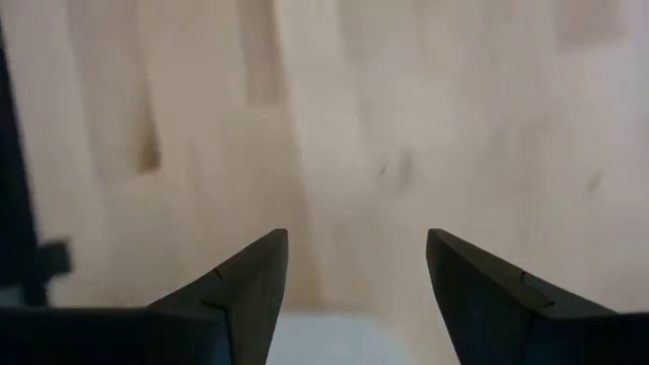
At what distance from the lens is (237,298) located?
6.3 centimetres

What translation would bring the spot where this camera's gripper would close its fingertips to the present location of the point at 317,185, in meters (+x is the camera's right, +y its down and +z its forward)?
(-0.017, -0.019, 0.113)

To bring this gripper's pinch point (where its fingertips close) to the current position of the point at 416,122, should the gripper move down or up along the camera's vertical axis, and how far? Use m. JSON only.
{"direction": "up", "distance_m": 0.061}

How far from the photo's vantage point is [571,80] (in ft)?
0.72

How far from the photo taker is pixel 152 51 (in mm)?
220

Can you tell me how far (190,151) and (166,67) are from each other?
5.9 cm

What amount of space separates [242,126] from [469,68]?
15.7cm

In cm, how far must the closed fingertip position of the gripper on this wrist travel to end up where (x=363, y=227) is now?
11.5

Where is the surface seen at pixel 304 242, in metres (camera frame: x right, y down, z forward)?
(-0.015, 0.039, 0.223)

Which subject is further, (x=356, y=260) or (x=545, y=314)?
(x=356, y=260)

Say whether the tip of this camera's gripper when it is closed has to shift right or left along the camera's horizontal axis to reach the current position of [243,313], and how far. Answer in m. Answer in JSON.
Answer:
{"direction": "left", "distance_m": 0.027}

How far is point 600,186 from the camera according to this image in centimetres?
22.1

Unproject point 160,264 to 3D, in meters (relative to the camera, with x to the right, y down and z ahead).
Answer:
(-0.114, 0.054, 0.224)

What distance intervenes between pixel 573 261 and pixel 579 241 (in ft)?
0.04

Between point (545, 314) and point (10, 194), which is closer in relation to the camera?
point (545, 314)

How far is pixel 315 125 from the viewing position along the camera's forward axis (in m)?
0.22

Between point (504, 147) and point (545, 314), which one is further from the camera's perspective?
point (504, 147)

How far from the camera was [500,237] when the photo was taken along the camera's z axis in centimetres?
22.2

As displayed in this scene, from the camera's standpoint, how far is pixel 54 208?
0.733 feet

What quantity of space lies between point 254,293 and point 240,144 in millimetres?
164

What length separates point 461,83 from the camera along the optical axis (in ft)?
0.72

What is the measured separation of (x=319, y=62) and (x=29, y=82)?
198 mm

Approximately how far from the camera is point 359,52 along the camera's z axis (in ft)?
0.72

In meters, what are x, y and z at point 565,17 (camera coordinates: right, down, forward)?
(0.160, -0.113, 0.218)

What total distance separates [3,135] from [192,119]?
5.02 inches
